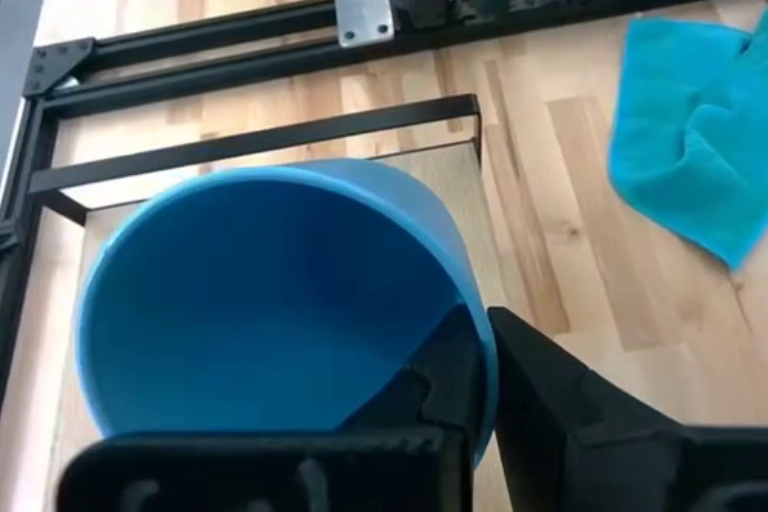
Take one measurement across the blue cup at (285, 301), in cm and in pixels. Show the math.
Actual span ≈ 7.2 cm
Edges: (86, 289), (484, 313)
Apparent span = √((484 − 86)² + (313 − 289)²) = 399 px
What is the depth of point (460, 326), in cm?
9.1
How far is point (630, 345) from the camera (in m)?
0.341
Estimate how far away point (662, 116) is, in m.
0.408
